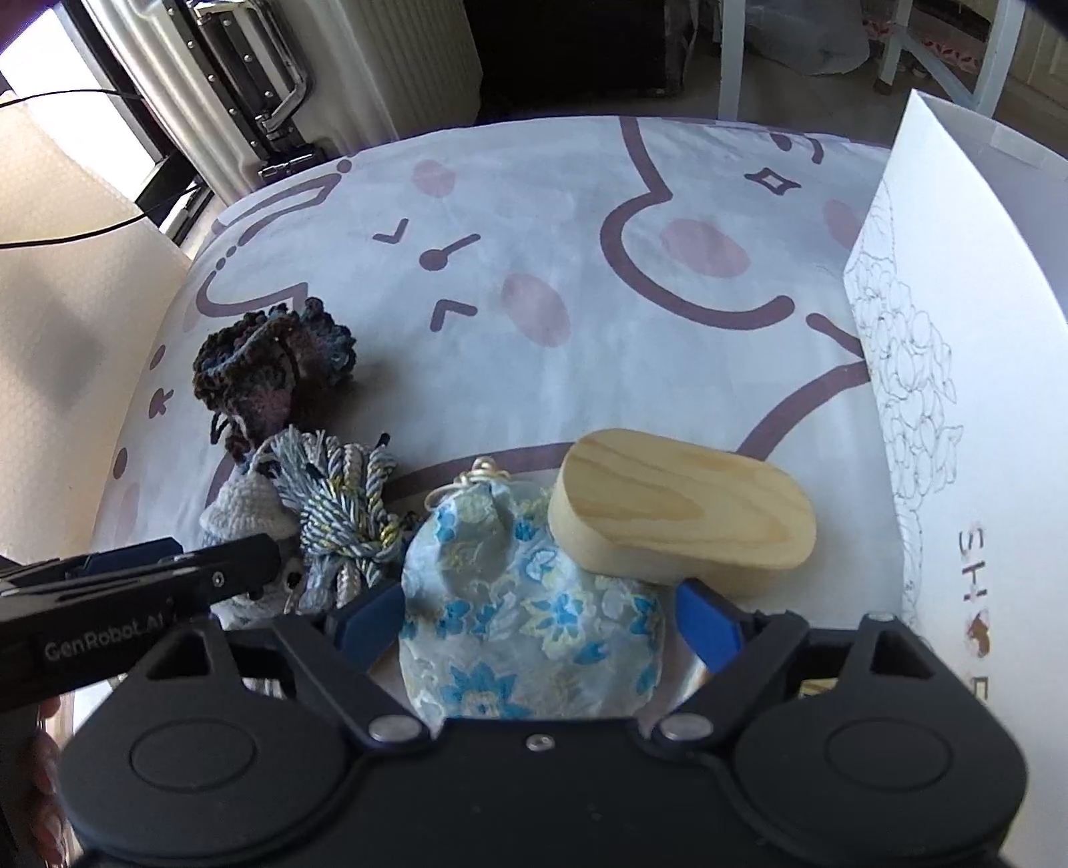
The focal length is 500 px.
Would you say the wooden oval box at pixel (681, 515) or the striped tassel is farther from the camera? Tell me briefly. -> Looks like the striped tassel.
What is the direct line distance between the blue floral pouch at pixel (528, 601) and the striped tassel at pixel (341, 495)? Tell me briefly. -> 78 mm or so.
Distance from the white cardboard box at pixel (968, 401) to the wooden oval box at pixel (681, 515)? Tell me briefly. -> Looks like 104 mm.
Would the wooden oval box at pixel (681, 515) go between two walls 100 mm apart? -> Yes.
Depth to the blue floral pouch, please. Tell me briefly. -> 155 mm from the camera.
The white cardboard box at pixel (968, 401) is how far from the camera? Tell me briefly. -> I'd estimate 113 mm.
